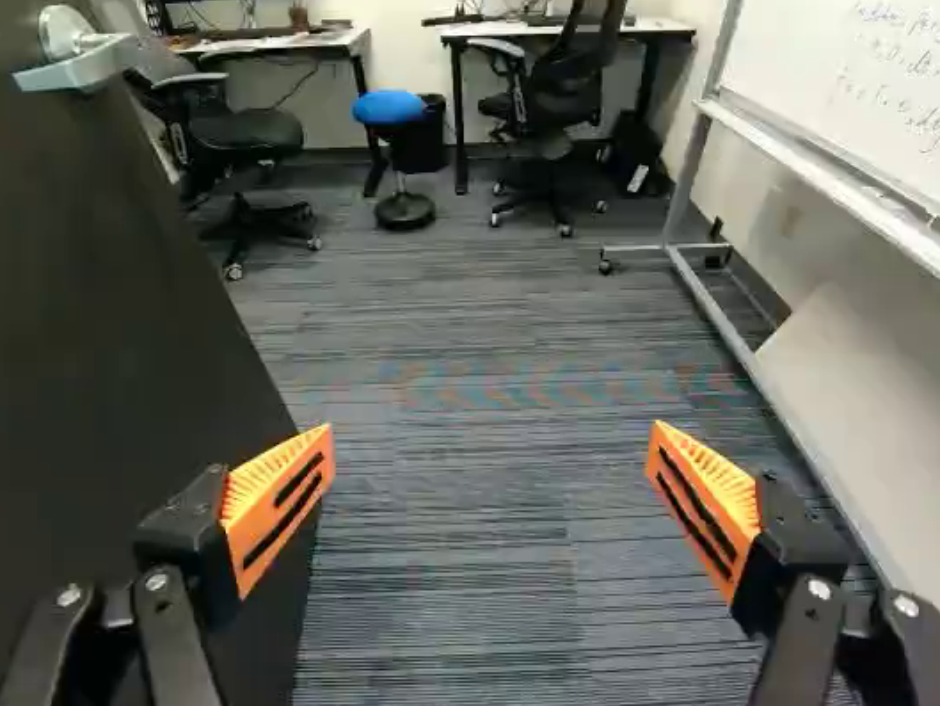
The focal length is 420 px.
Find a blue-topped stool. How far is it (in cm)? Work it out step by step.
Pixel: (406, 120)
Edge pixels: (398, 91), (398, 230)
Apparent size = 230 - 91 = 139 px
Physical size ≈ 60.8 cm
Distance = focal length · physical size / apparent size = 420 · 60.8 / 139 = 183.7 cm
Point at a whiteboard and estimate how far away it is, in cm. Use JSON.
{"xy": [884, 36], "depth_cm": 79.7}
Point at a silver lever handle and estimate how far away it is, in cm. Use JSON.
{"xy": [86, 57], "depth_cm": 38.5}
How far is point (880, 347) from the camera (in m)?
0.98
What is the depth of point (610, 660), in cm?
84.0
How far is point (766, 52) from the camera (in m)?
1.14
